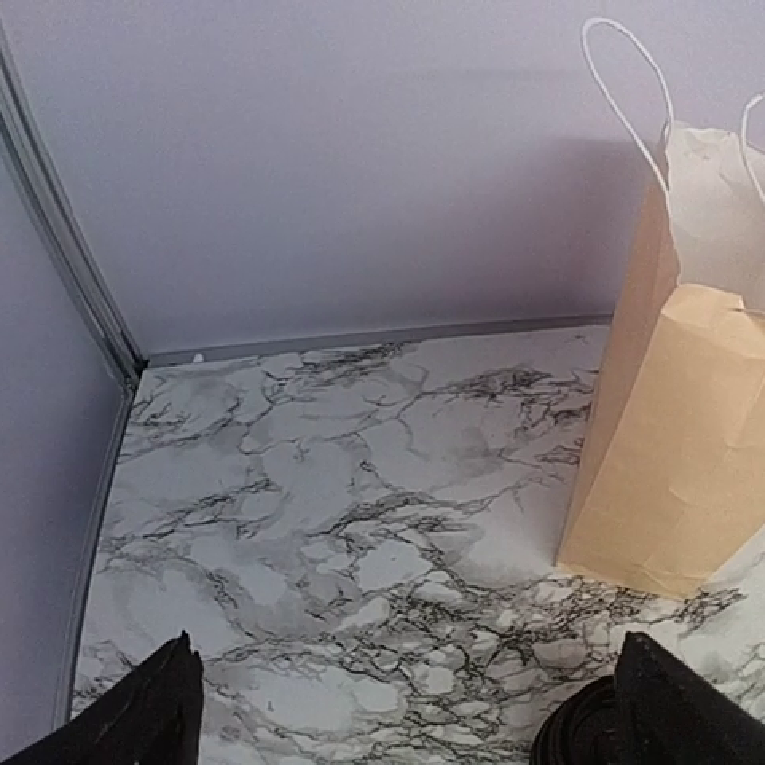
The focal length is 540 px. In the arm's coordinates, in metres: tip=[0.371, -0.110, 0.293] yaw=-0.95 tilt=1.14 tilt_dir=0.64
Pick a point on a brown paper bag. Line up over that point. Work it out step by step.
Brown paper bag: at (748, 351)
Going straight down, the gripper lands at: (424, 747)
Error right in the image ≈ 0.142 m
Error up in the image ≈ 0.117 m
Image right, in the arm's axes = (cos(yaw), sin(yaw)) = (cos(-0.95), sin(-0.95)) = (0.582, -0.813)
Image up, in the arm's axes = (-sin(yaw), cos(yaw)) = (0.813, 0.582)
Move = error right · image right + error up · image up = 0.142 · (0.582, -0.813) + 0.117 · (0.813, 0.582) = (0.178, -0.047) m
Target = tip + move = (0.371, -0.110) + (0.178, -0.047) = (0.549, -0.157) m
Length of the move = √(0.178² + (-0.047)²) = 0.184 m
Lined up before the move (within 0.02 m)? 0.184 ≥ 0.02, so no
